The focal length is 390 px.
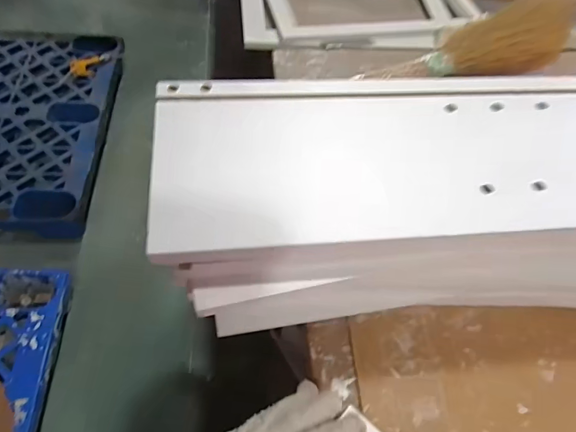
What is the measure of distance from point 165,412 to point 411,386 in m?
1.130

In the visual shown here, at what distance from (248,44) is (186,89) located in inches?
20.25

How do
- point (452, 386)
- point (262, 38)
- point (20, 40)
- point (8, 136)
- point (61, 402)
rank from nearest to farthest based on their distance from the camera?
point (452, 386) < point (262, 38) < point (61, 402) < point (8, 136) < point (20, 40)

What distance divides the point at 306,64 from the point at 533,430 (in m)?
0.617

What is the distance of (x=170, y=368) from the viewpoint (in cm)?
129.9

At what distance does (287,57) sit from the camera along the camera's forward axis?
697 mm

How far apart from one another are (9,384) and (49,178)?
2.147ft

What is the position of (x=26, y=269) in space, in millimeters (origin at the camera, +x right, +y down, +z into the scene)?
(-740, 155, 1072)

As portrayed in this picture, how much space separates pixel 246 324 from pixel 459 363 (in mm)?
257

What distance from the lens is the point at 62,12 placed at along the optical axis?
1.802 m

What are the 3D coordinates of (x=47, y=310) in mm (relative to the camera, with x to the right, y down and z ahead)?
(-660, 260, 1032)

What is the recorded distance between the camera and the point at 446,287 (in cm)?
39.6

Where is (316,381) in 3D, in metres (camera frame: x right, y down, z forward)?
(0.031, 0.181, 0.409)

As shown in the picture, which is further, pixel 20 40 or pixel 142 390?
pixel 20 40

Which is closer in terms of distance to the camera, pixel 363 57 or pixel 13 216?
pixel 363 57

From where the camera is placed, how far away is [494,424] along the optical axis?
0.396 m

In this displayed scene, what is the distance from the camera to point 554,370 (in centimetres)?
43.2

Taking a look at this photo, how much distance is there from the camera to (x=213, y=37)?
73.47 inches

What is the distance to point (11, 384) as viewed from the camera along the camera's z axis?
92.0 cm

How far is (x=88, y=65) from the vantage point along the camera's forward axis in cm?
153.6

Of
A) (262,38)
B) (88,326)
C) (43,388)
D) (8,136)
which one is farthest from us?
(8,136)

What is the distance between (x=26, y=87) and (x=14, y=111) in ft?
0.526
